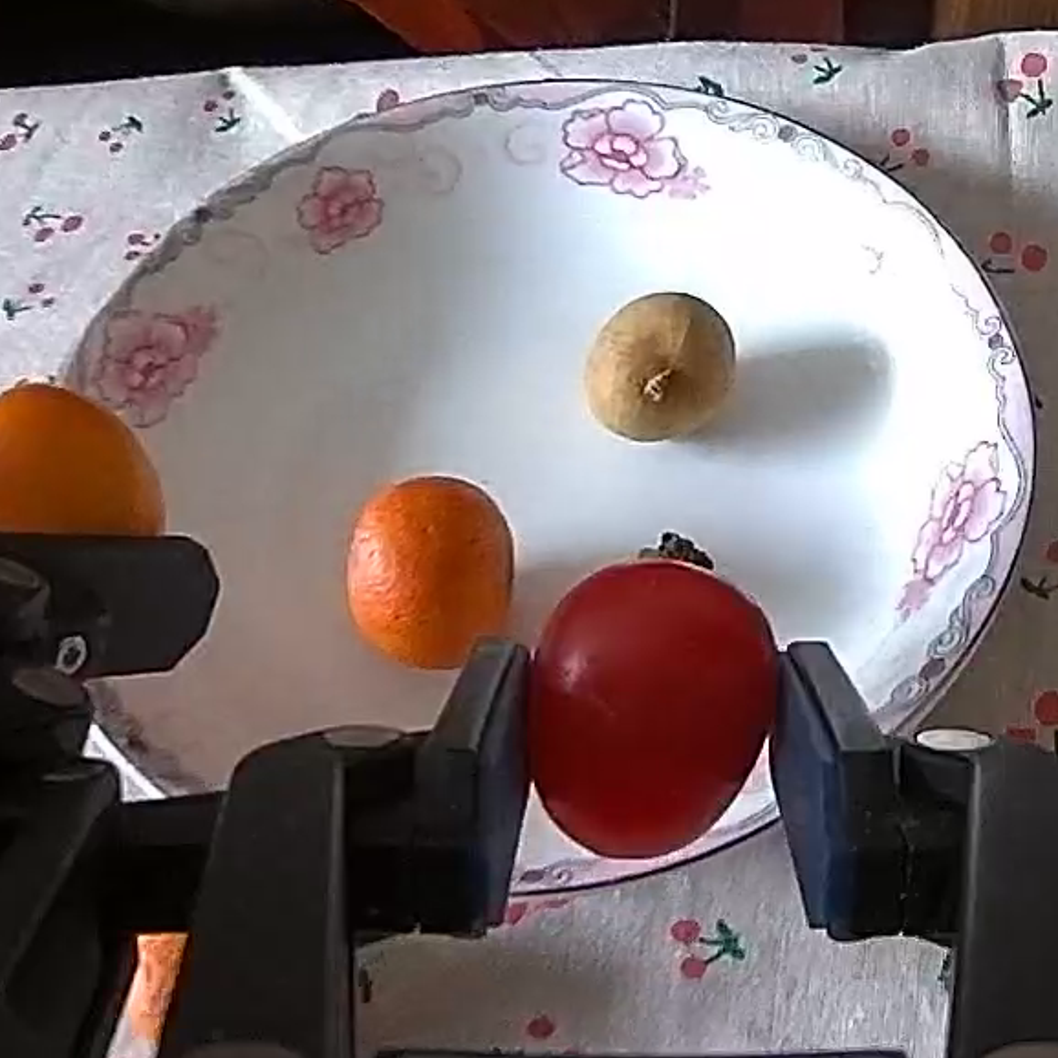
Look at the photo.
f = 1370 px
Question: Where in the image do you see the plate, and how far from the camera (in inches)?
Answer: (967,367), 9.6 inches

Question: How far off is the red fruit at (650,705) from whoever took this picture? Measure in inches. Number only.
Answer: 5.2

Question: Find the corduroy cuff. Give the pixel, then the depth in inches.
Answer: not in this picture

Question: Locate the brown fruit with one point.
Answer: (659,367)

